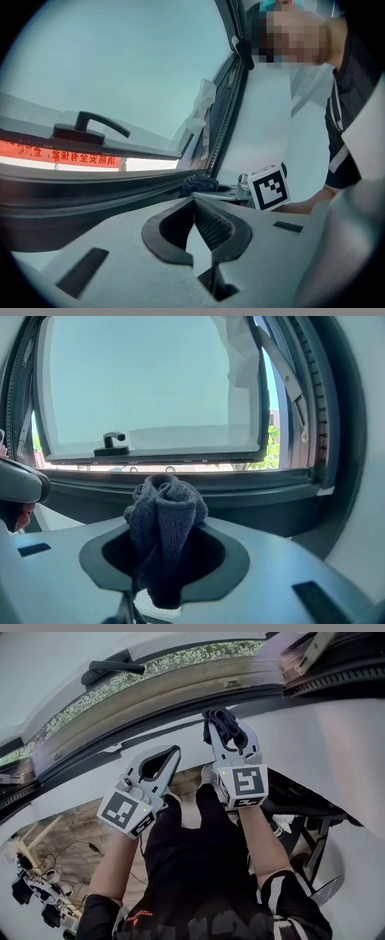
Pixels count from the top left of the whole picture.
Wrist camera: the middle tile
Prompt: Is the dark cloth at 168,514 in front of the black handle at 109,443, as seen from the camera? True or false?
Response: True

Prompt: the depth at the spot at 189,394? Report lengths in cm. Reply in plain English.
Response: It's roughly 25.3 centimetres from the lens.

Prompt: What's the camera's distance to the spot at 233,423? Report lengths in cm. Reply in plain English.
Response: It's 28.1 centimetres away.

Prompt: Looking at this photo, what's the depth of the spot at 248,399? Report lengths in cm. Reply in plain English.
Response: About 25.2 centimetres from the camera.

